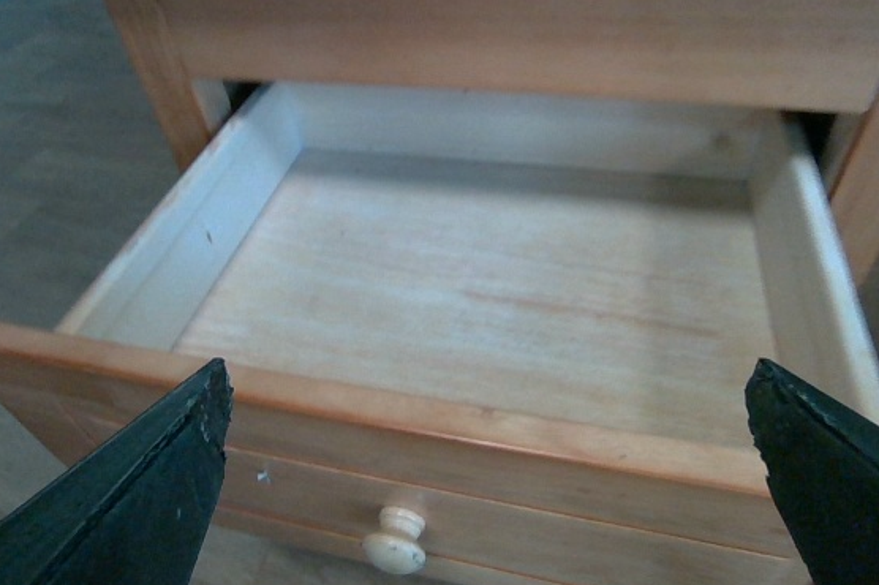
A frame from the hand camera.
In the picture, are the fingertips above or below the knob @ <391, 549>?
above
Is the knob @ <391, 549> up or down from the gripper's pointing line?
down
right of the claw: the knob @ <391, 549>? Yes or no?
no
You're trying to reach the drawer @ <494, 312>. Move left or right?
right
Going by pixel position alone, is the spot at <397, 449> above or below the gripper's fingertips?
below
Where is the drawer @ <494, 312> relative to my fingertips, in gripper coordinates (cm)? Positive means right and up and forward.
[3.1, -15.7, 22.3]
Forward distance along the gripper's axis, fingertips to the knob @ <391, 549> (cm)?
6.8
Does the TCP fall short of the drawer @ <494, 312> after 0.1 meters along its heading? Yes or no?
yes
